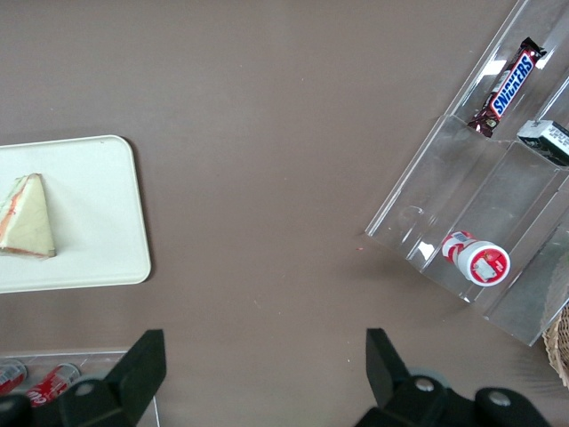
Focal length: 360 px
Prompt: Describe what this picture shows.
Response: A robot gripper's black fingers are over a brownish-grey table with a sandwich wedge on a pale tray, red cans in a clear container, and a clear divided rack holding a candy bar, a small dark-and-white box and a red-and-white tub.

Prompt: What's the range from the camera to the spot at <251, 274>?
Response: 62.3 centimeters

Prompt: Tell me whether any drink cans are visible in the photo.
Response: Yes, red cans are visible.

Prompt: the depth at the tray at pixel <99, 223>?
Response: 62.0 centimeters

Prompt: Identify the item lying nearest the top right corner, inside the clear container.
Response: It is a chocolate bar in a dark wrapper with a blue and white label.

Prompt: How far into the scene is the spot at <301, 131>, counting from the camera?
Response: 57.4 centimeters

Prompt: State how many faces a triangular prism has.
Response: A triangular prism has five faces.

